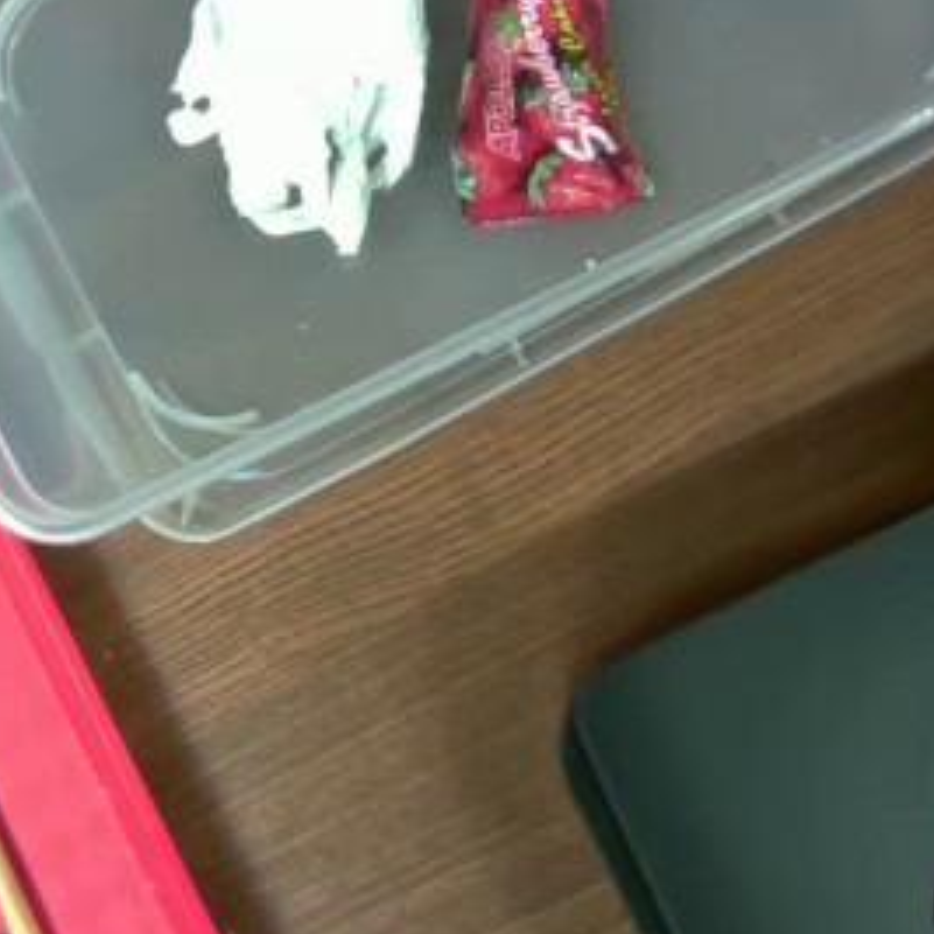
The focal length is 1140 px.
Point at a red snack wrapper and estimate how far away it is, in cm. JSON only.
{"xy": [550, 166], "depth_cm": 31.0}
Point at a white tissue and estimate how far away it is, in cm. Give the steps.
Pixel: (302, 78)
Endpoints: (196, 3), (425, 69)
Span in pixels = sqrt((425 - 196)**2 + (69 - 3)**2) = 238 px
True span ~ 6.4 cm
Distance from the camera = focal length * true span / span in pixels = 1140 * 6.4 / 238 = 30.7 cm
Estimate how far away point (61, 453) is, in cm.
26.6
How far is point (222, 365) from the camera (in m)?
0.324
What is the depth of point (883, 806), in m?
0.315
